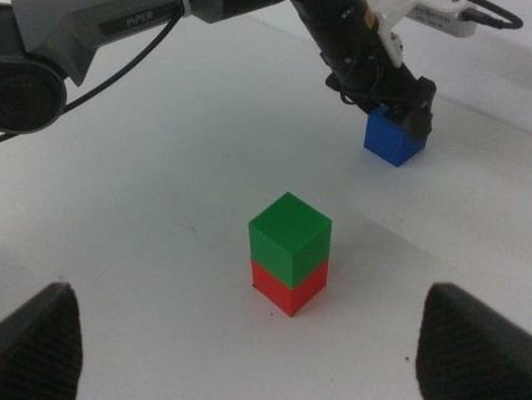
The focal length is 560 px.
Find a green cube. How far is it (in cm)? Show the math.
Pixel: (291, 228)
Edges: (259, 214), (320, 262)
Apparent size = sqrt((320 - 259)^2 + (262 - 214)^2) = 78 px
Actual size ≈ 6.9 cm
Distance = focal length * actual size / apparent size = 560 * 6.9 / 78 = 49.5 cm
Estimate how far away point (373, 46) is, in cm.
50.6
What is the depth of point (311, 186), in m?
0.626
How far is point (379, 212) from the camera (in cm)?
59.3
